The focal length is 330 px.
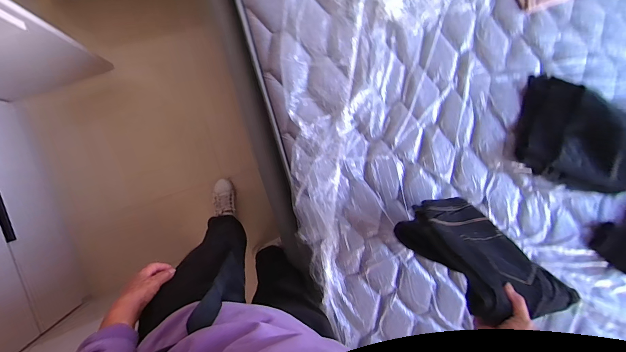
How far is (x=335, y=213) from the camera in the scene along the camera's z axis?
0.757m

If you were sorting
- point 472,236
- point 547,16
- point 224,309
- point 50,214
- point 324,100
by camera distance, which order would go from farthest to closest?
point 50,214 > point 547,16 > point 324,100 > point 472,236 > point 224,309

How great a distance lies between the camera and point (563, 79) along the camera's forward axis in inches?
33.93

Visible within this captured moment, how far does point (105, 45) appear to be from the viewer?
126.2 centimetres

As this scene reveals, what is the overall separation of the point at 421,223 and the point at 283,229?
0.419 meters

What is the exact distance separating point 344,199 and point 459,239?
265 millimetres

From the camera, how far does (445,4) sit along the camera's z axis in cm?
77.9

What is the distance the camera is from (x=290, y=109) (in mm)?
723

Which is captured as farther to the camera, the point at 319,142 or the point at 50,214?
the point at 50,214

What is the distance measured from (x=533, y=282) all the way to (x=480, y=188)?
0.323 m

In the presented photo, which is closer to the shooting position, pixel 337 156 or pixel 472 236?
pixel 472 236

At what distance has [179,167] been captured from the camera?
144.1 centimetres

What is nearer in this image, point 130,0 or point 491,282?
point 491,282

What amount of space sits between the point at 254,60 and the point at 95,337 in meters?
0.588

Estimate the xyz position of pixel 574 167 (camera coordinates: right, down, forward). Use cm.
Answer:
(67.4, -2.1, 83.8)

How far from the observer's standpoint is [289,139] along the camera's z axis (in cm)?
74.7

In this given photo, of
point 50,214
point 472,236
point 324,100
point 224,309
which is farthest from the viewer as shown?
point 50,214

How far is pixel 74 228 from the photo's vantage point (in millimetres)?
1222

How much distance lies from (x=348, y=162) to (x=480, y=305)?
38.5cm

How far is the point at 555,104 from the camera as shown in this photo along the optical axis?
0.759m

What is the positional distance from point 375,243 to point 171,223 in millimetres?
986

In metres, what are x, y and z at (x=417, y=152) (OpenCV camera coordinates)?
(0.251, -0.057, 0.784)

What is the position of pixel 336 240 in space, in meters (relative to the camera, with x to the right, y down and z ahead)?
(0.055, 0.151, 0.760)
